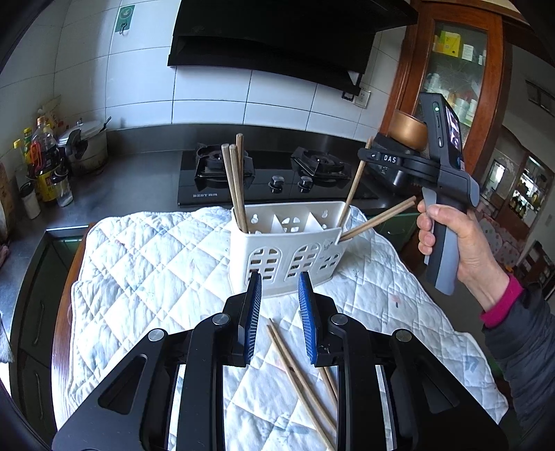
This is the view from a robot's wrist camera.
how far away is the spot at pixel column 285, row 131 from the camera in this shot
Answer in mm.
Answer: 972 mm, roughly.
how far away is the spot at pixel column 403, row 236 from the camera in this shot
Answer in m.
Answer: That's 0.976 m.
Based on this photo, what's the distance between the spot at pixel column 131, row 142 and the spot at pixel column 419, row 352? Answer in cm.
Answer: That's roughly 104.0 cm.
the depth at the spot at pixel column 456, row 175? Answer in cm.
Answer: The camera is 14.7 cm from the spot at pixel column 456, row 175.
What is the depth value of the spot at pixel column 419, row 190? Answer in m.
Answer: Its depth is about 0.903 m.
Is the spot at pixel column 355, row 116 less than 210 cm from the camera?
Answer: Yes
